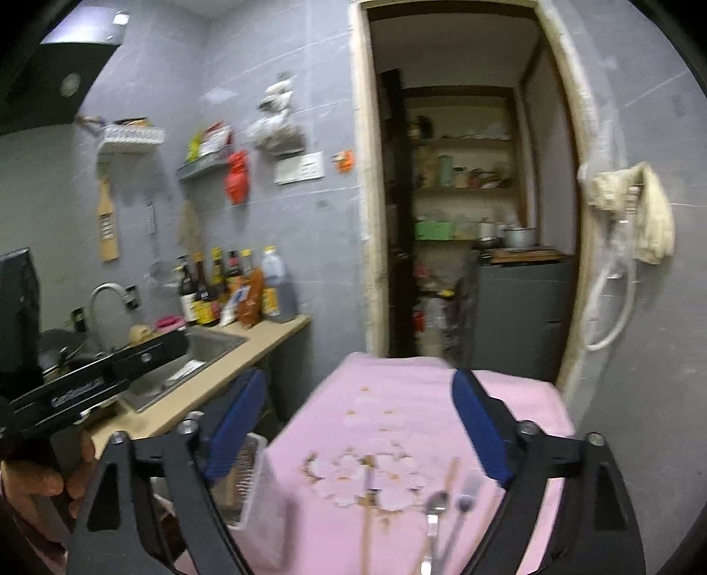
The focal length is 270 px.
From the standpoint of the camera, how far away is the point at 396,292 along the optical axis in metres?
1.661

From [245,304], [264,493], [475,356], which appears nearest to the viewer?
[264,493]

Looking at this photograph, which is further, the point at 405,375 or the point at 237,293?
the point at 237,293

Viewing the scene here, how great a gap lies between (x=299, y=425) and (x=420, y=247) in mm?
1872

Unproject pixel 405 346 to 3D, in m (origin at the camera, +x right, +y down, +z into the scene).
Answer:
(0.323, 0.311, 1.721)

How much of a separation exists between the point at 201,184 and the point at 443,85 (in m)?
1.816

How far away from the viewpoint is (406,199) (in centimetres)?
159.4

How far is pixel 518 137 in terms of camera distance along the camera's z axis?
1.435 meters

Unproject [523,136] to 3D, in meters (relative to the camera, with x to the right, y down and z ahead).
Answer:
(1.198, -1.151, 1.406)

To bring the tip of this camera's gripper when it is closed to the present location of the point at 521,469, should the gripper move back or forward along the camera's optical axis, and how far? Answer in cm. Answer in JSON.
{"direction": "back", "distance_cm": 7.5}

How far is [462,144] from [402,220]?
870 mm

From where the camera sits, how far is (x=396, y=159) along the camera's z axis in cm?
148.5

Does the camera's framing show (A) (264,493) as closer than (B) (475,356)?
Yes

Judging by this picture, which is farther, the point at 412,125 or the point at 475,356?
the point at 412,125

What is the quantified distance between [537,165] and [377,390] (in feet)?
5.896

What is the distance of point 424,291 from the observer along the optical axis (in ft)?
6.720

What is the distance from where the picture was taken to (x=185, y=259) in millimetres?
875

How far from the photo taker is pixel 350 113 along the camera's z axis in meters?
0.707

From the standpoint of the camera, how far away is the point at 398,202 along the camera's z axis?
1.566 m

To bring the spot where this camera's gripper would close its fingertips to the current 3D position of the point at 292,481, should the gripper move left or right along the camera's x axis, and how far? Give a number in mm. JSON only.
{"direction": "left", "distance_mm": 92}

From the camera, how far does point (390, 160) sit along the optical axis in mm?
1474

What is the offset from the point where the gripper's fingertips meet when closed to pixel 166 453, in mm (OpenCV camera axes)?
(-58, 10, -73)

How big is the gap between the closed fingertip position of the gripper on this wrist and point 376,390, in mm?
410

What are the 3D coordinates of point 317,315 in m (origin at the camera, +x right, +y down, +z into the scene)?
(-0.135, 0.060, 0.950)

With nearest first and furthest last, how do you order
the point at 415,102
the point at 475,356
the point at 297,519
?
the point at 297,519, the point at 475,356, the point at 415,102

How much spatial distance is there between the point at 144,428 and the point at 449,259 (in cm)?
208.9

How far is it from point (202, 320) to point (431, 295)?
157.6cm
